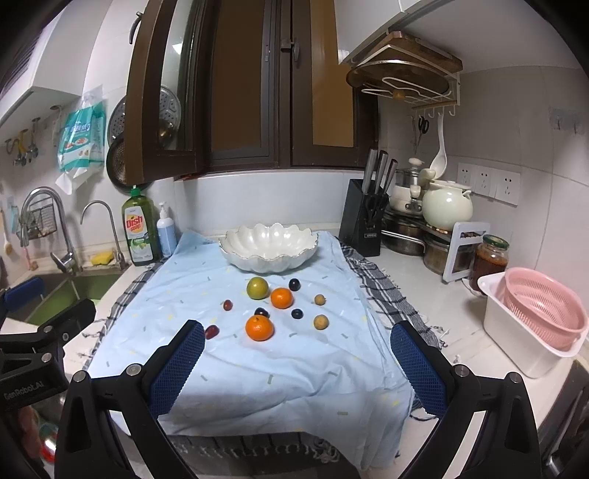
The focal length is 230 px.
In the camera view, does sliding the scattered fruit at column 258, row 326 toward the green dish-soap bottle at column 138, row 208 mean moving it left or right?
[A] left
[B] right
A
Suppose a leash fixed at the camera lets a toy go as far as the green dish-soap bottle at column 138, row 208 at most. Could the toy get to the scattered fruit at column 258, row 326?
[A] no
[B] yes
B
